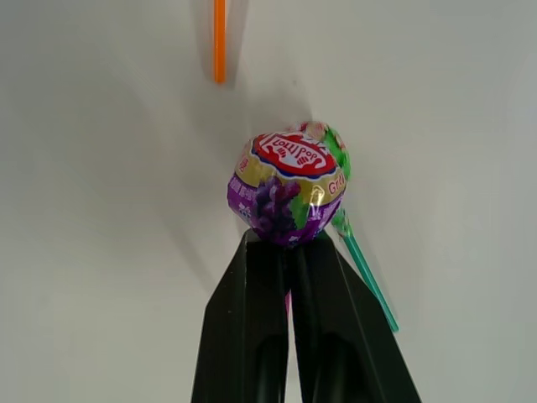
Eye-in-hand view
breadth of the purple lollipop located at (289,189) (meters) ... 0.027
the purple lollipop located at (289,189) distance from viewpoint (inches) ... 2.9
